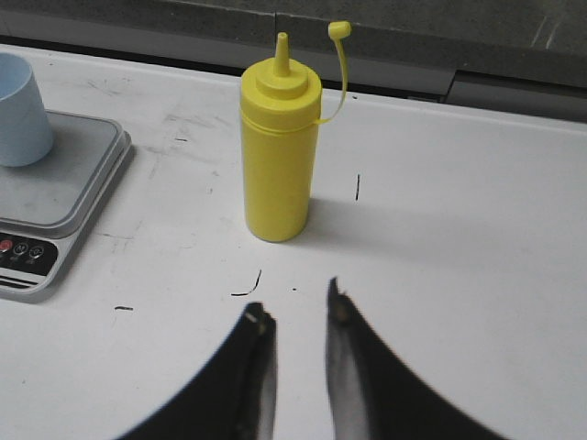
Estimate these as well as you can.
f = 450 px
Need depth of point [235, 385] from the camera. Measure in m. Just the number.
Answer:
0.075
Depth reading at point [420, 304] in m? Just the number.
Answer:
0.407
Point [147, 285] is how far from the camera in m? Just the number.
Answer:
0.405
